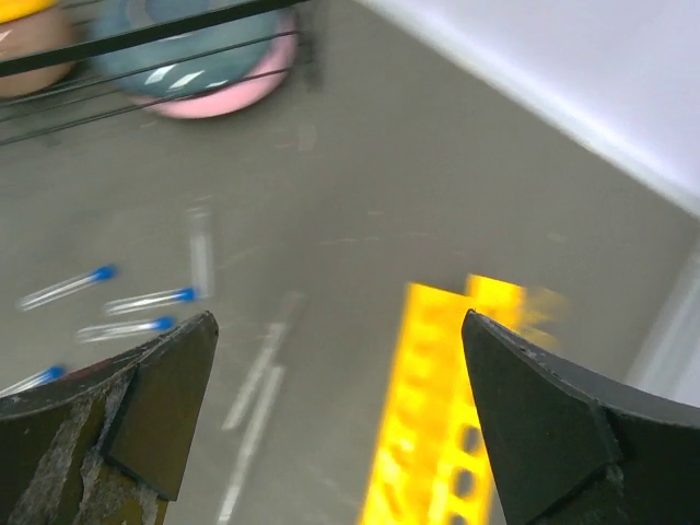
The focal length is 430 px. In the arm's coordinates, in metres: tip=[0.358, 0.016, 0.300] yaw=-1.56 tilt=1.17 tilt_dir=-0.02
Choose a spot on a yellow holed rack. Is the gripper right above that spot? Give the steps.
Yellow holed rack: pixel (431, 470)
Going straight down, the gripper lands at: (323, 370)
Offset right in the picture ≈ 0.098 m
Offset up in the picture ≈ -0.089 m
Picture right, in the arm's axes = (cos(yaw), sin(yaw)) = (cos(-1.56), sin(-1.56)) = (0.011, -1.000)
Picture up, in the arm's axes = (-sin(yaw), cos(yaw)) = (1.000, 0.011)
Move = offset right × picture right + offset up × picture up = 0.098 × (0.011, -1.000) + (-0.089) × (1.000, 0.011) = (-0.088, -0.099) m
New position = tip + move = (0.358, 0.016) + (-0.088, -0.099) = (0.270, -0.083) m
Length of the move = √((-0.088)² + (-0.099)²) = 0.132 m
Lined up (within 0.02 m)? 0.132 ≥ 0.02, so no
